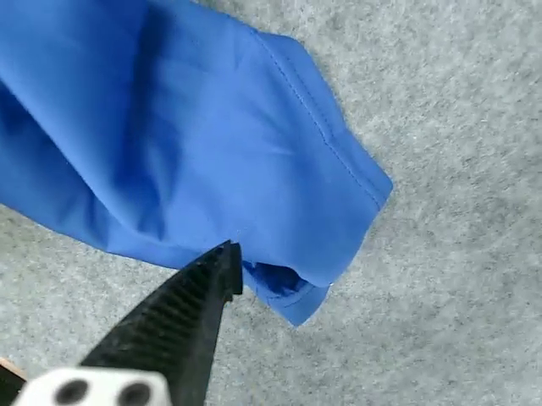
Which has the larger distance to the camera, the shirt at (x=212, y=144) or the surface at (x=136, y=389)?
(A) the shirt at (x=212, y=144)
(B) the surface at (x=136, y=389)
-> A
Which has the larger distance to the camera, the surface at (x=125, y=386) or the surface at (x=337, y=36)?
(A) the surface at (x=337, y=36)
(B) the surface at (x=125, y=386)
-> A
Which has the larger distance to the camera, the surface at (x=406, y=235) or the surface at (x=182, y=147)?
(A) the surface at (x=182, y=147)
(B) the surface at (x=406, y=235)
-> B
Which has the larger distance to the camera, the surface at (x=439, y=286) or the surface at (x=285, y=47)?
(A) the surface at (x=285, y=47)
(B) the surface at (x=439, y=286)
-> B
How far would I have to move to get from the shirt at (x=212, y=144) to the surface at (x=125, y=386) in a straight line?
(A) 4.9 in
(B) 10.1 in
(C) 20.7 in
(D) 2.4 in
-> A
how far the surface at (x=406, y=235) from the surface at (x=439, y=286)
(A) 1.1 in
(B) 1.7 in
-> B
